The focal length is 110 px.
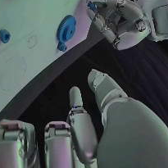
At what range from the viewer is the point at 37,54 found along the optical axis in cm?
24.4

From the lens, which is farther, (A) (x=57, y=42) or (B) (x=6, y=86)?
(A) (x=57, y=42)

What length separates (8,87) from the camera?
0.207 meters

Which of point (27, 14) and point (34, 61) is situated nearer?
point (27, 14)

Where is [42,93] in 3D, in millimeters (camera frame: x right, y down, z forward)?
(-143, 23, 367)

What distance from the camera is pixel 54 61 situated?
1.144 ft

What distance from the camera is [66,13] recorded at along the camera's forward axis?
0.829 ft

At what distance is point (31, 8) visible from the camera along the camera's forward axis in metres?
0.164

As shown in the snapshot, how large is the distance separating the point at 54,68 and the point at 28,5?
0.744 ft

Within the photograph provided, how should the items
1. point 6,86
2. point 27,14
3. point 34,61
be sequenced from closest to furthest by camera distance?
point 27,14 < point 6,86 < point 34,61

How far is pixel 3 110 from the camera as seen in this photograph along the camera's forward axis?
0.223 metres

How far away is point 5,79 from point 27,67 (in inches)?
2.18

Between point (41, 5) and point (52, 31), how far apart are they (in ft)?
0.236

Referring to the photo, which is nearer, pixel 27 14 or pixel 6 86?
pixel 27 14

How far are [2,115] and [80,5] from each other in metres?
0.288

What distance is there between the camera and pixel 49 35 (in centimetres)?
24.6

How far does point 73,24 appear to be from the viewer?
0.915 feet

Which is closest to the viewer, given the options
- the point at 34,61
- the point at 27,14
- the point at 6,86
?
the point at 27,14

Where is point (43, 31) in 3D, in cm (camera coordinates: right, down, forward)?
(-8.4, -8.9, 22.2)

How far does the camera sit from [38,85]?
33.1cm

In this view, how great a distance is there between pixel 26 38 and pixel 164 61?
2.593 metres

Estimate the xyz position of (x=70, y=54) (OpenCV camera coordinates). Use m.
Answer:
(-0.051, -0.090, 0.424)

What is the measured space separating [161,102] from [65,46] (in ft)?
4.500
